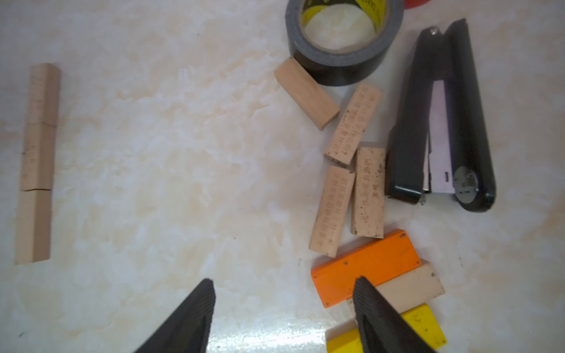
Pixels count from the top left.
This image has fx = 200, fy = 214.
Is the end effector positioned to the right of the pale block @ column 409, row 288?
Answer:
No
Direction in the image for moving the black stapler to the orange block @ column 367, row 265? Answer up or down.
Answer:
down
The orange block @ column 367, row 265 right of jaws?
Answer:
Yes
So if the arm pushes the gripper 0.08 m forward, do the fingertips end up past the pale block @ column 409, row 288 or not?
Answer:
Yes
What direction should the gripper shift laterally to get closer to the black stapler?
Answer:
right
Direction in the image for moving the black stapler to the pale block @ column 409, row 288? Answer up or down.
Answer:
down
